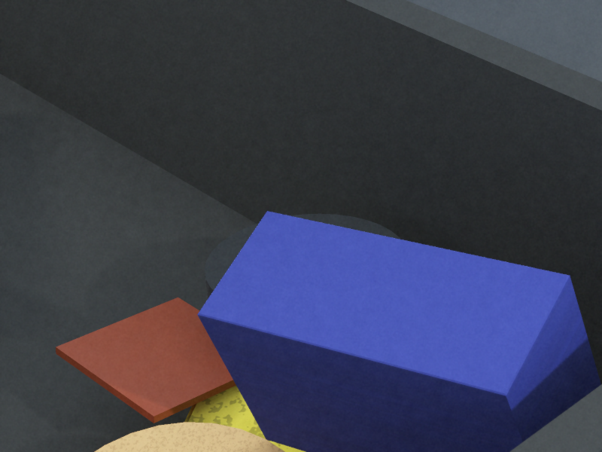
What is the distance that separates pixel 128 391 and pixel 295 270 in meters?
0.096

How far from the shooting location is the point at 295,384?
1.411ft

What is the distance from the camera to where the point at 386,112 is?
549 millimetres

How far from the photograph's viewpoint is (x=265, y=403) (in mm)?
449

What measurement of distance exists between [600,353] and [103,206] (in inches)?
9.05

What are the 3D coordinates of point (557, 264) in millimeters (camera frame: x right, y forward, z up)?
(83, 515, -12)

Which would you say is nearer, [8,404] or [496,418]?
[496,418]

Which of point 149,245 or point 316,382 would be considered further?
point 149,245

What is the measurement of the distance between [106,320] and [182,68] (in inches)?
4.31

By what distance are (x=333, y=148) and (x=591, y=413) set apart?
0.237 meters

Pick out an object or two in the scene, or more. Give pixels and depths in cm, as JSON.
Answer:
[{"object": "tile", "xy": [153, 360], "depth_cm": 51.3}]

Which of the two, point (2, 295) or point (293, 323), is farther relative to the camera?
point (2, 295)

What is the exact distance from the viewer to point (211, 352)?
51.9 cm

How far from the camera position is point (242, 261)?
1.429 ft

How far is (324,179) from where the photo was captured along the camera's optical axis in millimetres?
592

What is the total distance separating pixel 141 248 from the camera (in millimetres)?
628

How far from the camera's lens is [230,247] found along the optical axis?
0.542 meters

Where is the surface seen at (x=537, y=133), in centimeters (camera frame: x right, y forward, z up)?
(7.4, 49.7, 2.9)
